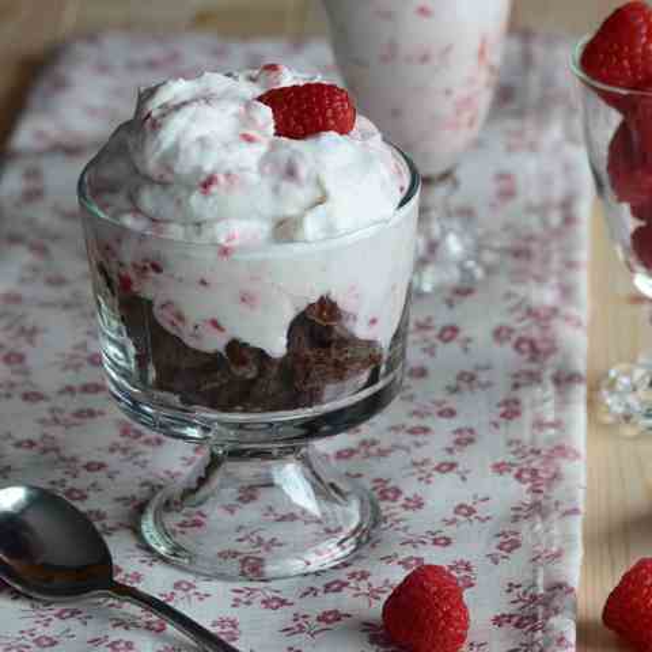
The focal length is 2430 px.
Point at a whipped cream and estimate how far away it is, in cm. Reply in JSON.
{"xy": [249, 215], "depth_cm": 59.1}
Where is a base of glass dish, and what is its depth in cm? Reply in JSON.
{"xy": [261, 516], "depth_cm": 67.2}
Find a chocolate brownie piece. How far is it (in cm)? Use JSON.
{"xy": [253, 367], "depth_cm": 60.6}
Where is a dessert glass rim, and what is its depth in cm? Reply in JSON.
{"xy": [276, 246], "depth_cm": 59.1}
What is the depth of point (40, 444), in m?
0.710
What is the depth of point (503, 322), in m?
0.782
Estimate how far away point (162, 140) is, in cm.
60.0
